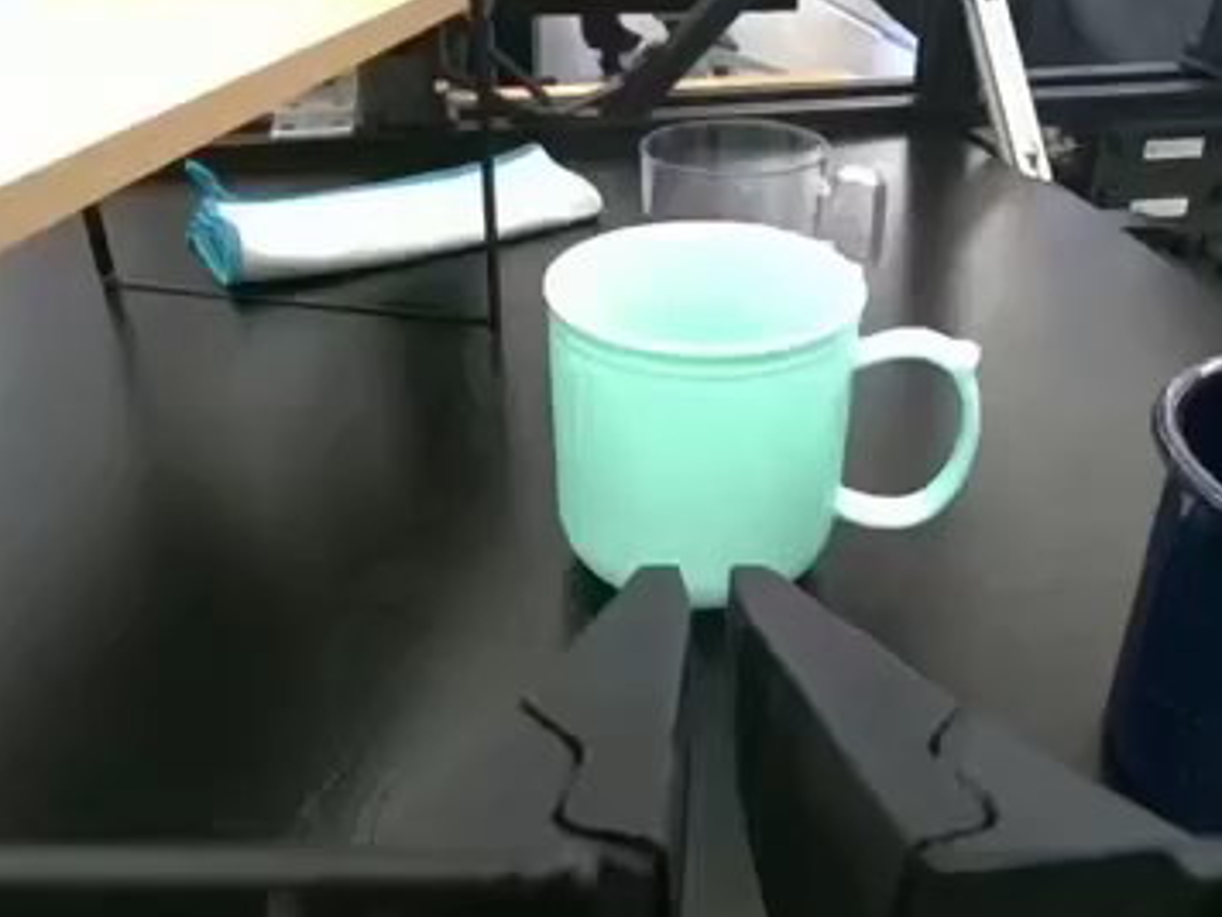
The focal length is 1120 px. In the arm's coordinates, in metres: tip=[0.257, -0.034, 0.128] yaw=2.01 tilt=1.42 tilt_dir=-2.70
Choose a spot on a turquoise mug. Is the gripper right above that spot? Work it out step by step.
Turquoise mug: pixel (708, 444)
Spot straight below the gripper: below the picture
Error right in the picture ≈ 0.015 m
Error up in the picture ≈ 0.152 m
Picture right, in the arm's axes = (cos(yaw), sin(yaw)) = (cos(2.01), sin(2.01)) = (-0.425, 0.905)
Picture up, in the arm's axes = (-sin(yaw), cos(yaw)) = (-0.905, -0.425)
Move = error right × picture right + error up × picture up = 0.015 × (-0.425, 0.905) + 0.152 × (-0.905, -0.425) = (-0.144, -0.051) m
Target = tip + move = (0.257, -0.034) + (-0.144, -0.051) = (0.113, -0.085) m
Distance to move = √((-0.144)² + (-0.051)²) = 0.153 m
Lined up (within 0.02 m)? 0.153 ≥ 0.02, so no
